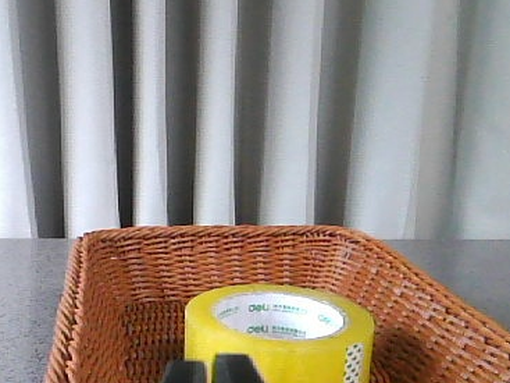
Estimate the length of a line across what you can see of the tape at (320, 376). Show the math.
Physical span: about 9.9 cm
Opposite edges: (186, 349), (368, 366)
Apparent span = sqrt((368 - 186)^2 + (366 - 349)^2) = 183 px
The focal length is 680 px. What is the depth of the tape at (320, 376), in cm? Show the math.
Distance = focal length * physical span / apparent span = 680 * 9.9 / 183 = 36.8 cm
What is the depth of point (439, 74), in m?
0.721
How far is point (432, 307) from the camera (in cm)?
41.9
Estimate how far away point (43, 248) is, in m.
0.690
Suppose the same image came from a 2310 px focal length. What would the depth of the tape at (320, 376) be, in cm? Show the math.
Distance = focal length * physical span / apparent span = 2310 * 9.9 / 183 = 125.0 cm
